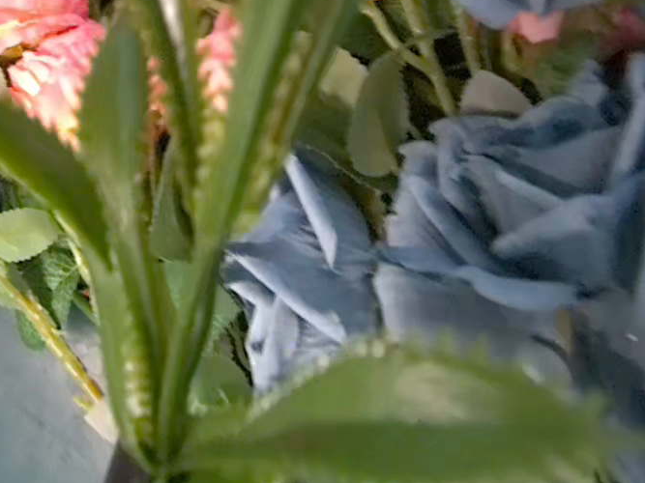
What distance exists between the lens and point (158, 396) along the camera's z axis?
88mm

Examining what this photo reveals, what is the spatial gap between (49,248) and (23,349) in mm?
56

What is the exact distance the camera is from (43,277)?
243mm

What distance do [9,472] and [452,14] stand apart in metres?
0.238

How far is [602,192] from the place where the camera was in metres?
0.156

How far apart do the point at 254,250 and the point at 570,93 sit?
87mm

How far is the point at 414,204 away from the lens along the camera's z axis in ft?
0.562

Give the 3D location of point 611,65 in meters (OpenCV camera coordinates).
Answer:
(0.070, -0.043, 0.182)

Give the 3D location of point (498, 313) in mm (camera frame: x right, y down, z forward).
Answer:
(37, 13, 167)

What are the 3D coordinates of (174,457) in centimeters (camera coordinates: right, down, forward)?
(-2.0, 2.5, 8.8)

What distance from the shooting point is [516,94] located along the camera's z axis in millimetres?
185

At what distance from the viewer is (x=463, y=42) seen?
0.672ft

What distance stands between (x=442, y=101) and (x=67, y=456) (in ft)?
0.636

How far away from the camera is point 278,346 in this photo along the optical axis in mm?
178

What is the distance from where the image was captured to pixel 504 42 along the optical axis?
0.192 meters

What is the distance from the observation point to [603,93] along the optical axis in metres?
0.172

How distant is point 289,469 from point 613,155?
4.09 inches

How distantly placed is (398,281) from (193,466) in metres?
0.090
